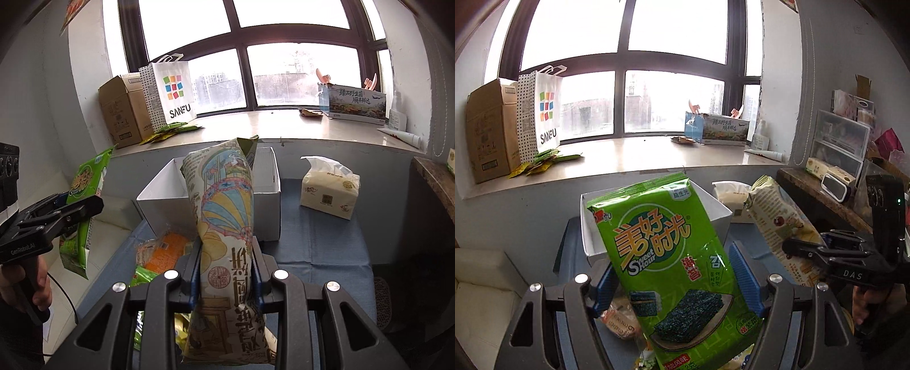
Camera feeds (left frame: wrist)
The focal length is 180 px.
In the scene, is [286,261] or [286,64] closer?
[286,261]

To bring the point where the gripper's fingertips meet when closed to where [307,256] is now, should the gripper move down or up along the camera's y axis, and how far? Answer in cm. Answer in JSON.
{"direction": "down", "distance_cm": 7.5}

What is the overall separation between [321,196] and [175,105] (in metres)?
0.86

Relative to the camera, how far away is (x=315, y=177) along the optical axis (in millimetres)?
354

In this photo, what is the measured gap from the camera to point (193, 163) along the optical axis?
0.13 m

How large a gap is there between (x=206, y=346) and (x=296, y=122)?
69.0 cm

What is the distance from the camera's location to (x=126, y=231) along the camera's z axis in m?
0.88

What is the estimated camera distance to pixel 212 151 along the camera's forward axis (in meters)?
0.13

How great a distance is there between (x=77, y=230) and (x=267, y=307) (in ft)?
0.57

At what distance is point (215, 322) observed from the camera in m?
0.07

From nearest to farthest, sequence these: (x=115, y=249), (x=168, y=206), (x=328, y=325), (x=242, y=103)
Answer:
(x=328, y=325) → (x=168, y=206) → (x=115, y=249) → (x=242, y=103)

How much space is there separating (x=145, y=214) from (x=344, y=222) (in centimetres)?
45.1

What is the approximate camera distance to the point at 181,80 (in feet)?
2.73

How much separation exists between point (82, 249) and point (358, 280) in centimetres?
39.2

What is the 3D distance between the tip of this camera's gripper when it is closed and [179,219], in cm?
23.2

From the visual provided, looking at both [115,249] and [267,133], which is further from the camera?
[115,249]

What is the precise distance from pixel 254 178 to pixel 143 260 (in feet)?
1.15

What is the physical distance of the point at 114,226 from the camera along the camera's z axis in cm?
93.5

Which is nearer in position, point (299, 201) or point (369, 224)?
point (299, 201)

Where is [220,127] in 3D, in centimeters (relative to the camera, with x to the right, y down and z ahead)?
(-1.3, -28.8, 68.4)

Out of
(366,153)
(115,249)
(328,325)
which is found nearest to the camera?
(328,325)

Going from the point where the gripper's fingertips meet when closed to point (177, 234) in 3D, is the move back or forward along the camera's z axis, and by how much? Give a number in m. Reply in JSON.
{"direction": "forward", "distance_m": 0.207}

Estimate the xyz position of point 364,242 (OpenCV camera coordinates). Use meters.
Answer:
(0.292, 0.095, 0.269)

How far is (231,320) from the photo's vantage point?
7.1 centimetres

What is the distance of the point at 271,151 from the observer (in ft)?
1.42

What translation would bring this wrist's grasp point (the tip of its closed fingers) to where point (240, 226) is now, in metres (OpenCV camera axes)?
(0.008, -0.020, -0.034)

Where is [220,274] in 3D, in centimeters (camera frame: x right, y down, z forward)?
(-0.2, 3.7, 7.8)
